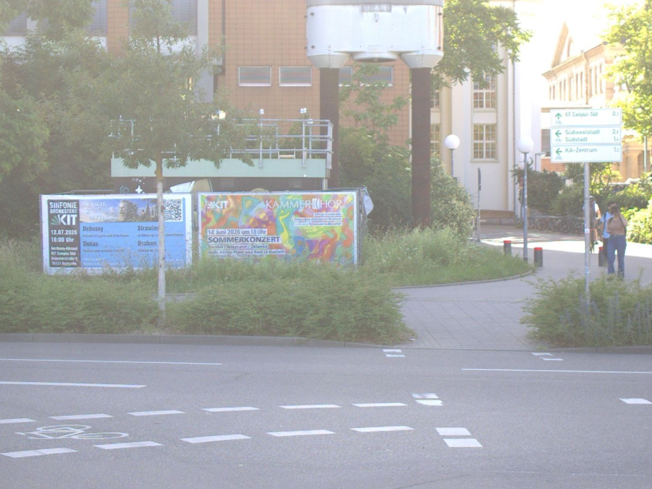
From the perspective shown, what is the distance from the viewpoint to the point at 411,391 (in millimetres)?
15516

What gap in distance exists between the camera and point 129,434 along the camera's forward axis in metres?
12.0

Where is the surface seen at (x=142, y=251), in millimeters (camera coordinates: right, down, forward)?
(-3942, 156, 32604)

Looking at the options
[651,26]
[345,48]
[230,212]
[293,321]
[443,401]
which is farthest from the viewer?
[651,26]

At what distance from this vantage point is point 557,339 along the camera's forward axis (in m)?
22.1

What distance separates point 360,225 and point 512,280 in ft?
11.4

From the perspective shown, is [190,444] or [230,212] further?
[230,212]

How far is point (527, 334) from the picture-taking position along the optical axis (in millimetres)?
22906

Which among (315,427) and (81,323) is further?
(81,323)

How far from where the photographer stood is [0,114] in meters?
35.0

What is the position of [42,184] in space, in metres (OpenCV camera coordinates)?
(-7.52, -1.57, 40.20)

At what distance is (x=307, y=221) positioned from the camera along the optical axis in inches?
1279

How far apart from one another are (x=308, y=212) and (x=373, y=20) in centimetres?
844

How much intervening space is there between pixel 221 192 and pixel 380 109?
61.1 ft

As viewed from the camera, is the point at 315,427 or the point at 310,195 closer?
the point at 315,427

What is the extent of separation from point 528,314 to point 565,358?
555cm

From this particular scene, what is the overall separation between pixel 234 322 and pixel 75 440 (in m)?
10.9

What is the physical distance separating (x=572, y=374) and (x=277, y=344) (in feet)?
18.1

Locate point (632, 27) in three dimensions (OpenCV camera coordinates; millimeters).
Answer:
(11973, -8443, 59341)

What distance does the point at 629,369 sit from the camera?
1827 centimetres

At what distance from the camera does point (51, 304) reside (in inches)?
906

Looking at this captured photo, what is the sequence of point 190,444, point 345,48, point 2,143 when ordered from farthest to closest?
point 345,48 > point 2,143 > point 190,444

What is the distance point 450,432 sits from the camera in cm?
1219
